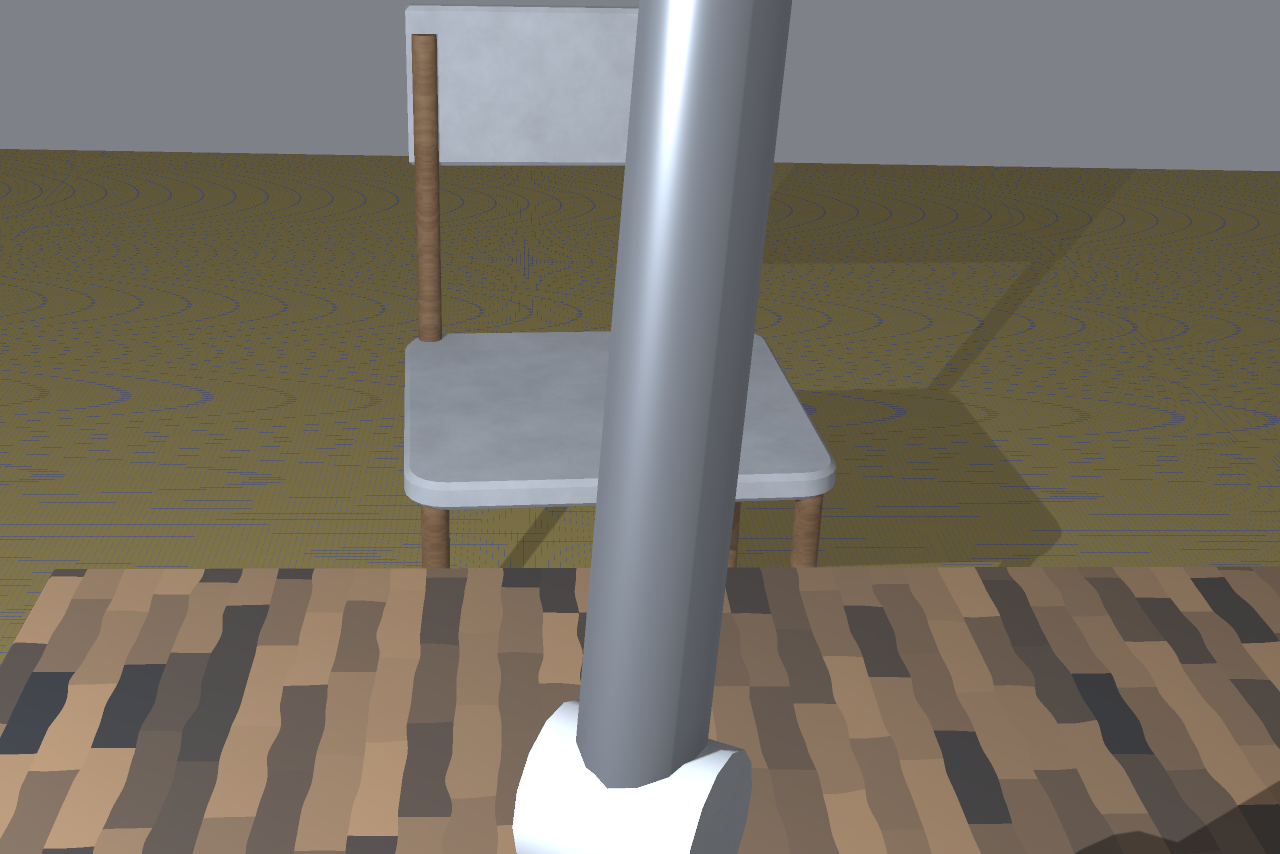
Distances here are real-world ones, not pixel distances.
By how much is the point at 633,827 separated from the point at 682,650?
0.194 feet

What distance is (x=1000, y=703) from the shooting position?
919mm

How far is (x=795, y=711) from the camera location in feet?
2.966

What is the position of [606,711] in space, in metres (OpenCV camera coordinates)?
(-0.010, 0.089, 0.490)

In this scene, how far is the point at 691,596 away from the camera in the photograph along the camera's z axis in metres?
0.476

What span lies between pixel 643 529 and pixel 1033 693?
1.744ft

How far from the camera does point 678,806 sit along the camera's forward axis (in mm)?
487

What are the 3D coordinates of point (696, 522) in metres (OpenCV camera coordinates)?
(0.017, 0.029, 0.468)

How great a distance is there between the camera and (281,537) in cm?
237.4

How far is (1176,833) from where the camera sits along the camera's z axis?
815mm

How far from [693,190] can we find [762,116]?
0.093 ft

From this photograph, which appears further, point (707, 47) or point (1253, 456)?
point (1253, 456)

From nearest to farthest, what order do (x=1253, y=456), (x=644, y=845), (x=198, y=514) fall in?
(x=644, y=845)
(x=198, y=514)
(x=1253, y=456)

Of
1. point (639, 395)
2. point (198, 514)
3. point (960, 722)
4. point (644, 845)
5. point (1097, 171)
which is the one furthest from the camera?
point (1097, 171)

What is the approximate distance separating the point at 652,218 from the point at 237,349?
274.0 centimetres

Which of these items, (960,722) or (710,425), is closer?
(710,425)

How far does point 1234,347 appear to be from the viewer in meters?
3.271

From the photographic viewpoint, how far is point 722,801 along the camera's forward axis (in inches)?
19.82

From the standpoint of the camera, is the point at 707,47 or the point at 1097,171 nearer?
the point at 707,47

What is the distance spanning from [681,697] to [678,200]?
0.155 m

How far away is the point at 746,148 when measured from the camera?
0.437 metres

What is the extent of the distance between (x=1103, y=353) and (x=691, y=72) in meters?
2.937

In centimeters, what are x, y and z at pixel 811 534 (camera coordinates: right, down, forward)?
(17.6, 11.0, 160.8)
